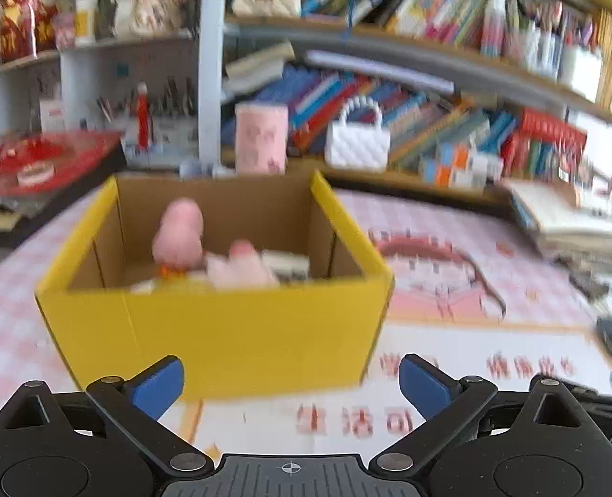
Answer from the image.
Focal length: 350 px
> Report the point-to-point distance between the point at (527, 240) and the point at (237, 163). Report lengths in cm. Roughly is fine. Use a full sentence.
The vector from the point at (527, 240) to the point at (237, 163) has a length of 57cm.
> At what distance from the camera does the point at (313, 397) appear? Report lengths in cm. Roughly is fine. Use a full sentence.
The distance between the camera and the point at (313, 397) comes out to 28cm.
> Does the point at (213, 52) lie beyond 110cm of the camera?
No
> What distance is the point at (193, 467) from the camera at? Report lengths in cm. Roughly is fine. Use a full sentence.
The z-distance from the camera to the point at (193, 467) is 5cm.
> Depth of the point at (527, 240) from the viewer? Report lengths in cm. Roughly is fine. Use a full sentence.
The depth of the point at (527, 240) is 61cm.
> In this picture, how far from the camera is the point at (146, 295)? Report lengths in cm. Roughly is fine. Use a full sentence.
From where the picture was taken, the point at (146, 295) is about 19cm away.
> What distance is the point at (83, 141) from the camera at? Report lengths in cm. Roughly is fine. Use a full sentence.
The depth of the point at (83, 141) is 64cm.
